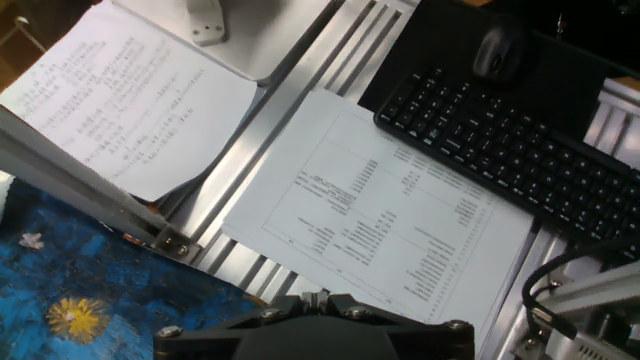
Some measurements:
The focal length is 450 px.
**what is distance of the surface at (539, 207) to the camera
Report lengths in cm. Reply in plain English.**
The camera sees the surface at (539, 207) at a depth of 48.9 cm.

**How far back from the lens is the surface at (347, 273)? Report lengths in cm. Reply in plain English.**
From the lens, the surface at (347, 273) is about 49.0 cm away.

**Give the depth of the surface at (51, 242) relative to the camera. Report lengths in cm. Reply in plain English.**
In camera coordinates, the surface at (51, 242) has a depth of 52.0 cm.

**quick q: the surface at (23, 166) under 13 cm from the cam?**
No.

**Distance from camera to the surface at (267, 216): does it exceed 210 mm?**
Yes.

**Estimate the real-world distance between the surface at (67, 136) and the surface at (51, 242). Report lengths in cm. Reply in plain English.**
A string stretched from the surface at (67, 136) to the surface at (51, 242) would measure 13.4 cm.

